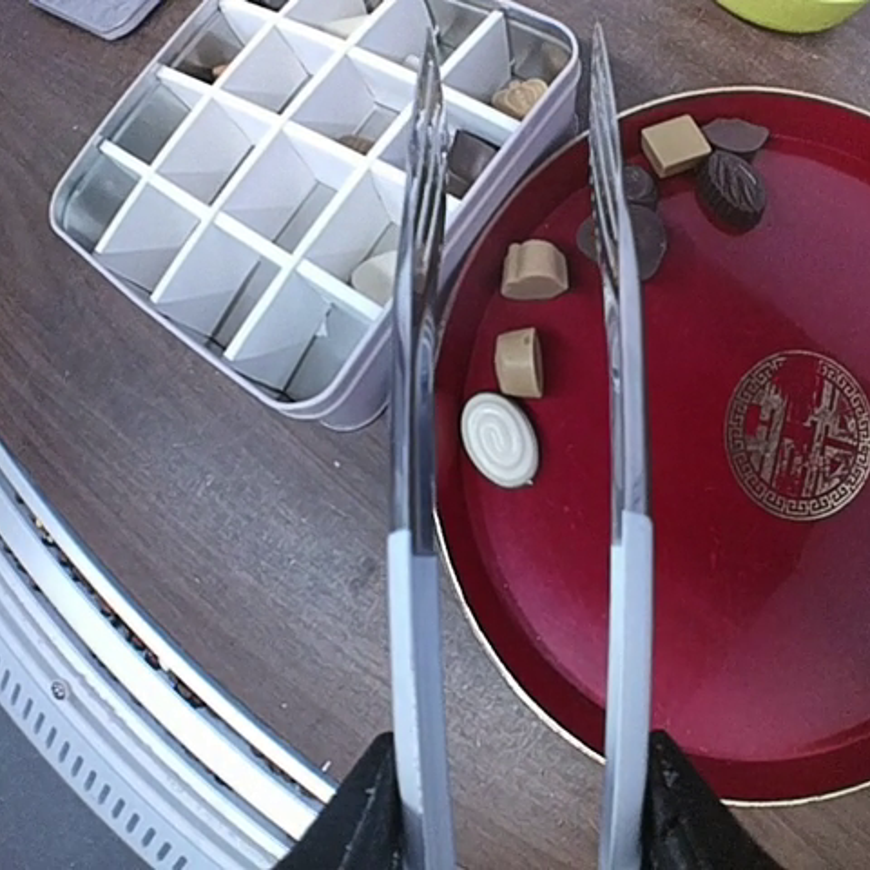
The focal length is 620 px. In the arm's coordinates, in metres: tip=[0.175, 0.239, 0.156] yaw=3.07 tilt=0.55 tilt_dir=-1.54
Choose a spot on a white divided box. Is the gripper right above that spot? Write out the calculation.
White divided box: pixel (332, 396)
Going straight down, the gripper lands at: (544, 616)
Offset right in the image ≈ -0.067 m
Offset up in the image ≈ 0.081 m
Image right, in the arm's axes = (cos(yaw), sin(yaw)) = (cos(3.07), sin(3.07)) = (-0.997, 0.072)
Image up, in the arm's axes = (-sin(yaw), cos(yaw)) = (-0.072, -0.997)
Move = offset right × image right + offset up × image up = -0.067 × (-0.997, 0.072) + 0.081 × (-0.072, -0.997) = (0.061, -0.086) m
Goal = tip + move = (0.175, 0.239) + (0.061, -0.086) = (0.236, 0.153) m
Length of the move = √(0.061² + (-0.086)²) = 0.105 m
Lined up (within 0.02 m)? 0.105 ≥ 0.02, so no
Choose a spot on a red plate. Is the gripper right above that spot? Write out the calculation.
Red plate: pixel (865, 597)
Going straight down, the gripper lands at: (544, 616)
Offset right in the image ≈ 0.140 m
Offset up in the image ≈ -0.002 m
Image right, in the arm's axes = (cos(yaw), sin(yaw)) = (cos(3.07), sin(3.07)) = (-0.997, 0.072)
Image up, in the arm's axes = (-sin(yaw), cos(yaw)) = (-0.072, -0.997)
Move = offset right × image right + offset up × image up = 0.140 × (-0.997, 0.072) + (-0.002) × (-0.072, -0.997) = (-0.139, 0.012) m
Goal = tip + move = (0.175, 0.239) + (-0.139, 0.012) = (0.036, 0.251) m
Length of the move = √((-0.139)² + 0.012²) = 0.140 m
Lined up (within 0.02 m)? 0.140 ≥ 0.02, so no
